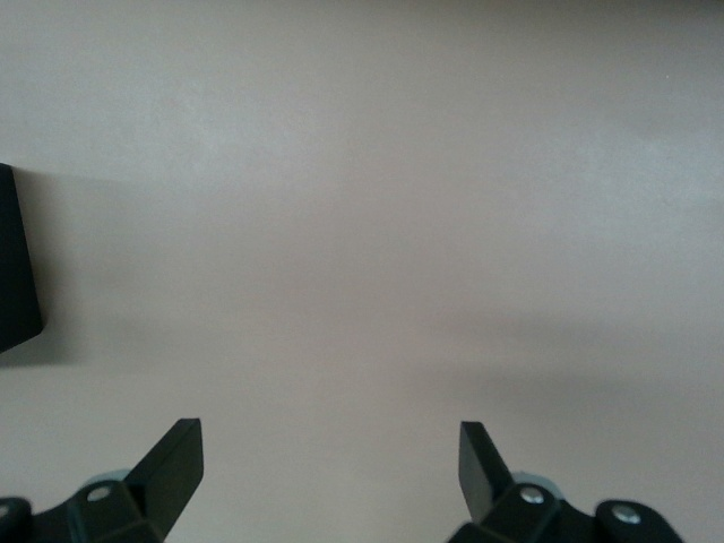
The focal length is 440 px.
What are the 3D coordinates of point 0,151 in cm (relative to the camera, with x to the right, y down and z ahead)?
(-45.7, -15.3, 54.5)

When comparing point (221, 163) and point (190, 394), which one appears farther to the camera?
point (190, 394)

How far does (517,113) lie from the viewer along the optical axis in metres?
0.520

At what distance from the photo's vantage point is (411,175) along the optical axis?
21.02 inches

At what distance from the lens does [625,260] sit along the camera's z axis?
541mm

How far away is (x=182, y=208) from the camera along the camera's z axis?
0.548 metres

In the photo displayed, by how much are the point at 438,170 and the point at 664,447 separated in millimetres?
472

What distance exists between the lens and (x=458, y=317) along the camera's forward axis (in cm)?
55.7

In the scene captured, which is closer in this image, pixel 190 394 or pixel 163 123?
pixel 163 123

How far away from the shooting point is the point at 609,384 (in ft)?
1.849

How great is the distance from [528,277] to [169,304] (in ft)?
1.514

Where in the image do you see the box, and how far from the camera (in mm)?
(15, 260), 533 mm

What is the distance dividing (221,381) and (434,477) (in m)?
0.315

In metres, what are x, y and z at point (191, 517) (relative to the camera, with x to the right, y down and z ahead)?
(-0.244, 0.344, 0.610)

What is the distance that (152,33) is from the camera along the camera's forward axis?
52.0cm

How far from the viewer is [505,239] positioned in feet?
1.777

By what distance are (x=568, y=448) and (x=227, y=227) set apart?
530 mm
